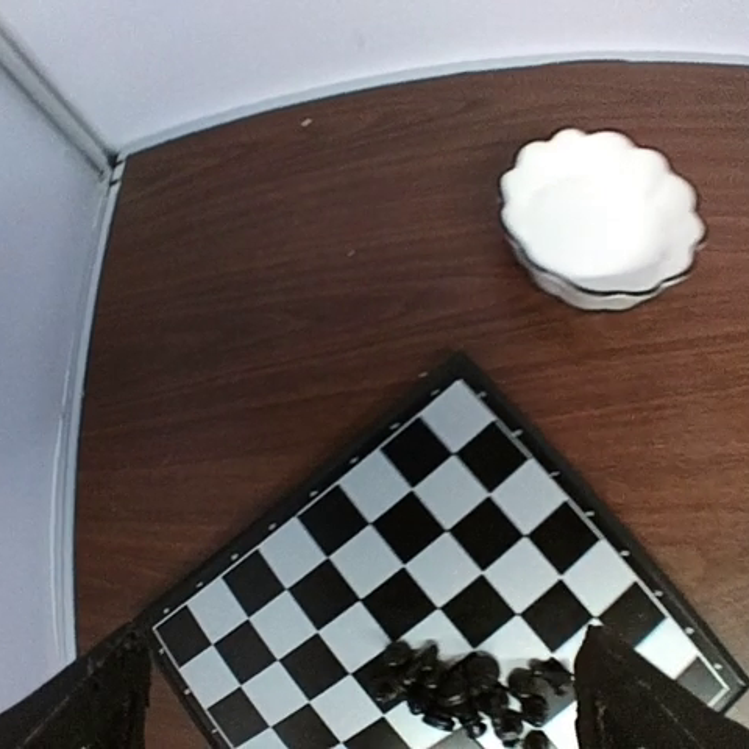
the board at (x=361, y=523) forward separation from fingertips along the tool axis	0.179 m
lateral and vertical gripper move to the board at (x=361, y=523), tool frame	left: 0.002 m, down: 0.108 m
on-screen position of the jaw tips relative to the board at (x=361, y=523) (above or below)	below
